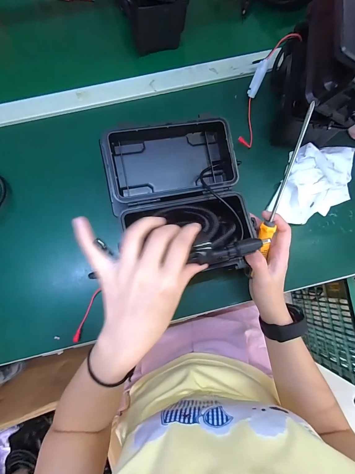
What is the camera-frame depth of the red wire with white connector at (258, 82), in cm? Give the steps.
Edge pixels: (290, 33), (239, 143)
Physical span across the line of sight ≈ 21.1 cm
Apparent span = √((290 − 239)² + (143 − 33)²) = 121 px
Focal length ≈ 240 px
Depth = focal length × physical span ÷ apparent span = 240 × 21.1 ÷ 121 = 41.9 cm
